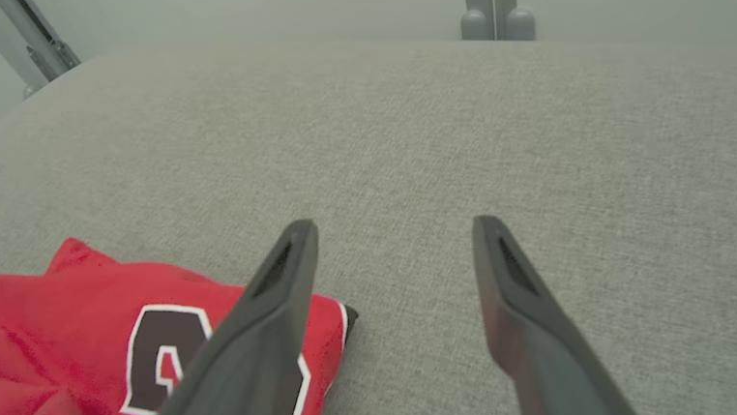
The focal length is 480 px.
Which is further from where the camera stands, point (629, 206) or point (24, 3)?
point (24, 3)

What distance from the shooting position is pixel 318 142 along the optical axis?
1.090ft

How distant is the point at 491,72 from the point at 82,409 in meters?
0.319

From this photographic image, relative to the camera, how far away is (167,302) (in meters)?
0.215

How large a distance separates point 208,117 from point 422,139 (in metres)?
0.192

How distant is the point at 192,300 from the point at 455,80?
24.0 cm

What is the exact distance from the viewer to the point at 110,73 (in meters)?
0.536

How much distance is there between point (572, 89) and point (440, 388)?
0.219 metres

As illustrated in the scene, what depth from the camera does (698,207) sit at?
0.734ft

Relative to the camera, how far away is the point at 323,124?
347 mm

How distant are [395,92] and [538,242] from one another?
0.569 ft

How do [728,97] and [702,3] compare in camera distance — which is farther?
[702,3]

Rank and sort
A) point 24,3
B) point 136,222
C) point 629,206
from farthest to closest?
1. point 24,3
2. point 136,222
3. point 629,206

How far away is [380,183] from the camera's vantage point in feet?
0.942

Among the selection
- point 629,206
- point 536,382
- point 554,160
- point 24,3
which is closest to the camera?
point 536,382

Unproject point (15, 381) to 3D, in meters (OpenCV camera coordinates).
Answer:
(-0.153, 0.076, 0.207)

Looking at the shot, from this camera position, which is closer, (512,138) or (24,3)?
(512,138)

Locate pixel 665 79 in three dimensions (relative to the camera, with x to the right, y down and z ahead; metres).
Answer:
(0.194, -0.083, 0.302)

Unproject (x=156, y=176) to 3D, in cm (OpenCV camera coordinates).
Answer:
(-15.6, -2.3, 35.4)

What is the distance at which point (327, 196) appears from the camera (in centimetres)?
29.0

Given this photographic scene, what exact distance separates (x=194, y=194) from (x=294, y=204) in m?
0.081

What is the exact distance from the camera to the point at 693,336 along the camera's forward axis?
7.28 inches

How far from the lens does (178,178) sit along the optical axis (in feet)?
1.130
